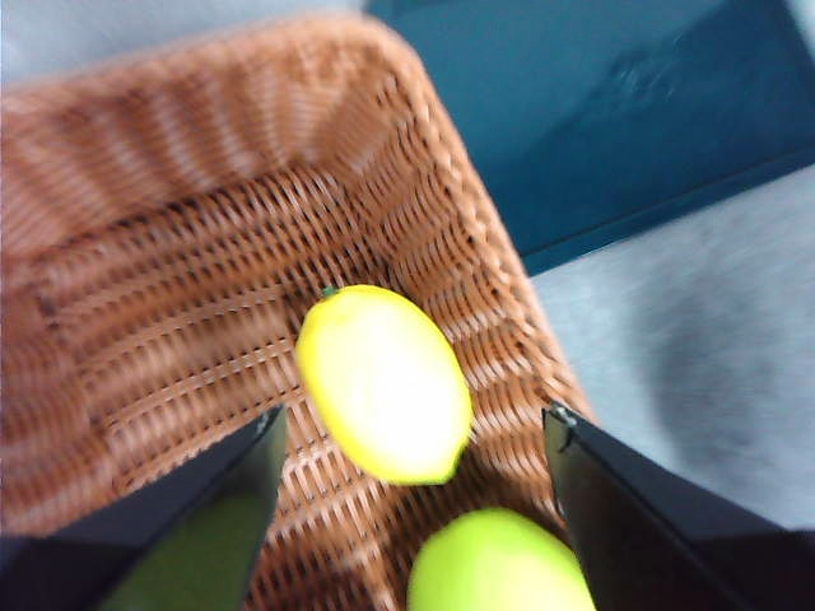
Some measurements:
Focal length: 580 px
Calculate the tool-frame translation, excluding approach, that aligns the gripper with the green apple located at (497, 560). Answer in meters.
0.026 m right, 0.070 m down.
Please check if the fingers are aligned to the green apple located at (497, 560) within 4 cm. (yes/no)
No.
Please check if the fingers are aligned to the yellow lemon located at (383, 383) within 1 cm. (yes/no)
No.
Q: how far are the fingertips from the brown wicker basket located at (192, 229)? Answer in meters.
0.159 m.
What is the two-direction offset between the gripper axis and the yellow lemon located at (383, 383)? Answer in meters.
0.011 m left, 0.022 m down.
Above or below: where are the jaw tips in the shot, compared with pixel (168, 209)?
Below.
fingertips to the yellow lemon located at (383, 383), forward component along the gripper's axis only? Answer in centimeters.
6.0 cm.
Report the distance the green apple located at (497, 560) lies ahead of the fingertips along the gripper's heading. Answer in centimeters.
3.1 cm.
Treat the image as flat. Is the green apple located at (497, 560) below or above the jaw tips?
Below.
